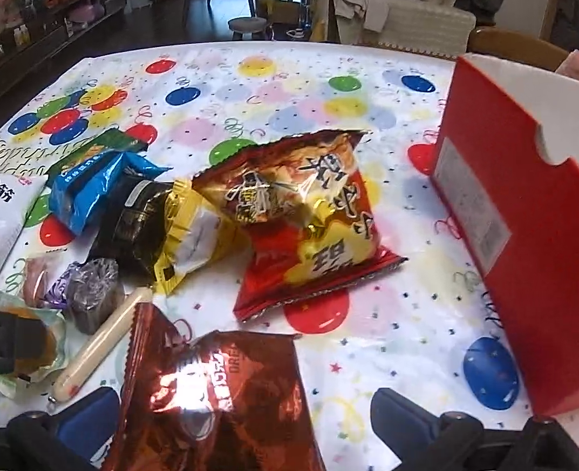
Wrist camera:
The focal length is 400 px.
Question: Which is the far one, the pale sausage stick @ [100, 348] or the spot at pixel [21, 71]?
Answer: The spot at pixel [21, 71], by depth.

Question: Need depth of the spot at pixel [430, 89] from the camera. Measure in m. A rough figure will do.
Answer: Around 0.45m.

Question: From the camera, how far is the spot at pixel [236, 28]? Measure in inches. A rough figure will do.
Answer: Depth: 102in.

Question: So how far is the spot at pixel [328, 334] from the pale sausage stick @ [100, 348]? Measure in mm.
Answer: My estimate is 122mm.

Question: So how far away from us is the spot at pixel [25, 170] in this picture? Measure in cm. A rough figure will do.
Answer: 32cm, roughly.

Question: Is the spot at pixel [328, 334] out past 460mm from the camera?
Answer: No

